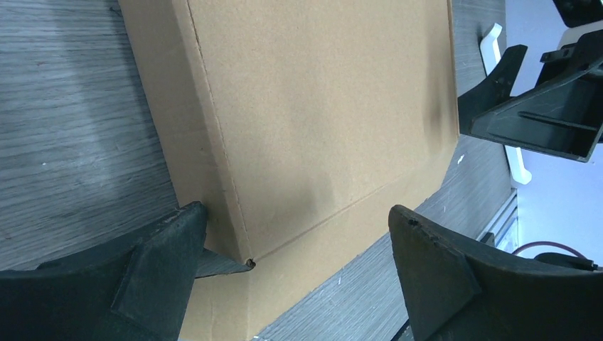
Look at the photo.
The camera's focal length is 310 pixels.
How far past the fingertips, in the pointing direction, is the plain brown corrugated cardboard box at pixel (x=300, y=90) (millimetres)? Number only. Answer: 51
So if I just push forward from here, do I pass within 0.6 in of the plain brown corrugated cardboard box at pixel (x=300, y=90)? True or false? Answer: false
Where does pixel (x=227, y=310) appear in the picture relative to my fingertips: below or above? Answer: below
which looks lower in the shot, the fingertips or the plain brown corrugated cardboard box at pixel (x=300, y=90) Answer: the fingertips
